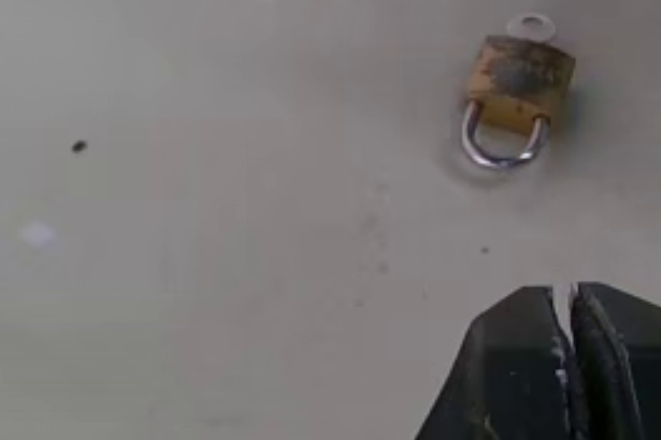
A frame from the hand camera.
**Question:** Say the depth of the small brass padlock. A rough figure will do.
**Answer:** about 232 mm

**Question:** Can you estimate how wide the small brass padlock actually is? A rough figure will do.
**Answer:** about 22 mm

